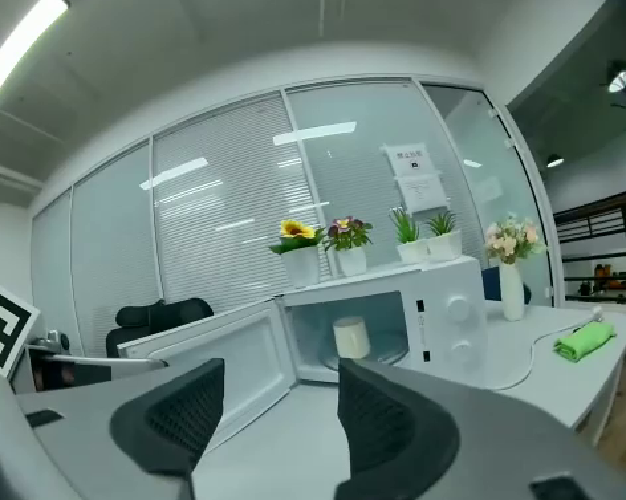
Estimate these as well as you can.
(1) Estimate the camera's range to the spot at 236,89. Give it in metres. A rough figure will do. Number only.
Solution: 1.26
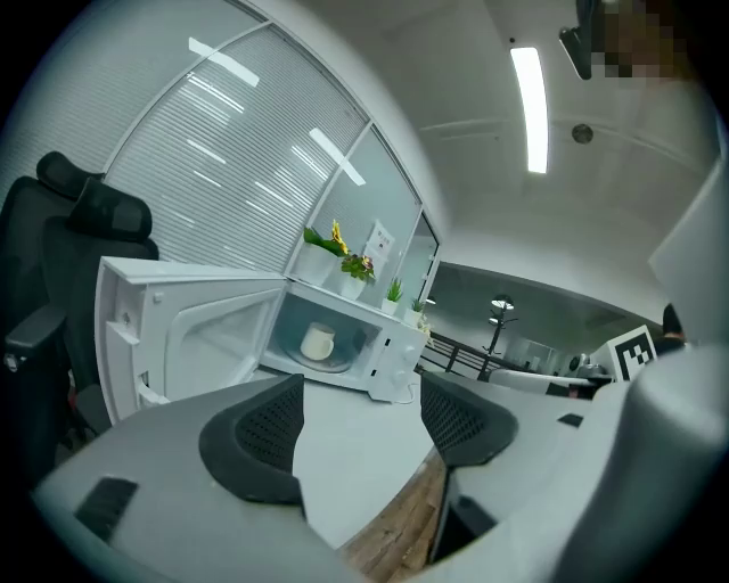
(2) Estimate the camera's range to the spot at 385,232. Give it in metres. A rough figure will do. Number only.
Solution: 1.56
